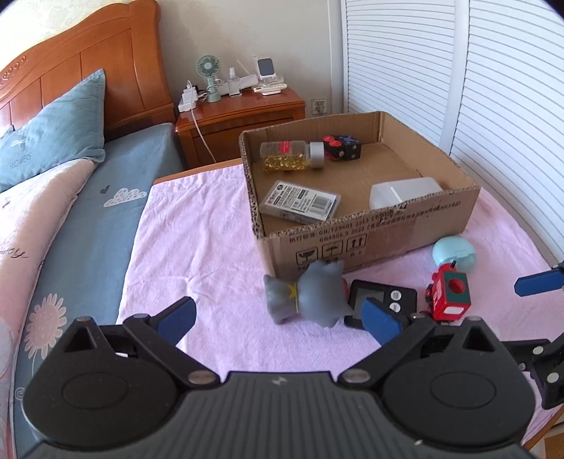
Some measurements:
Camera distance of pixel (356, 257)? I need it in cm. Number only. Answer: 25.5
Camera distance of pixel (214, 65)? I need it in cm. Number only. Answer: 88.1
Camera distance of pixel (228, 66)? I need it in cm. Number only. Answer: 102.6
